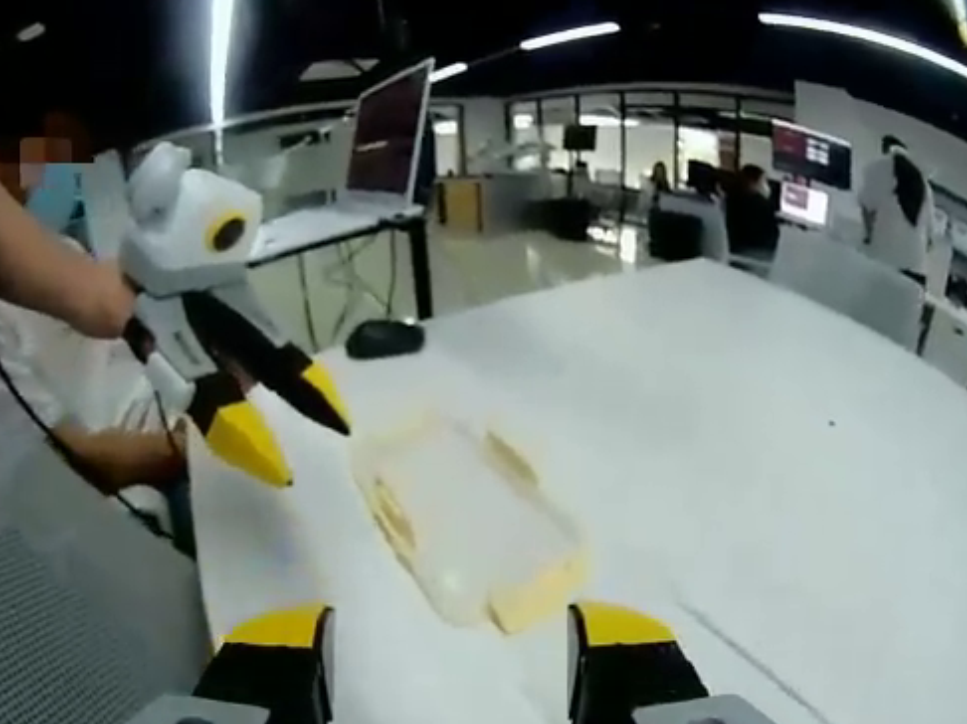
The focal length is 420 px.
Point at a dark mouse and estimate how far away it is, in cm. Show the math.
Pixel: (385, 337)
Edges: (344, 342), (425, 333)
Apparent size = √((425 - 344)² + (342 - 333)²) = 81 px
Physical size ≈ 10.1 cm
Depth = focal length · physical size / apparent size = 420 · 10.1 / 81 = 52.4 cm
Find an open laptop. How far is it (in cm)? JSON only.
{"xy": [390, 130], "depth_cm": 57.7}
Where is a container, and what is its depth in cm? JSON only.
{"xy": [462, 516], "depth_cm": 29.0}
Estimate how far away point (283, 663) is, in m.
0.074
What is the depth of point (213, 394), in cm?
18.8
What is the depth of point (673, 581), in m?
0.224
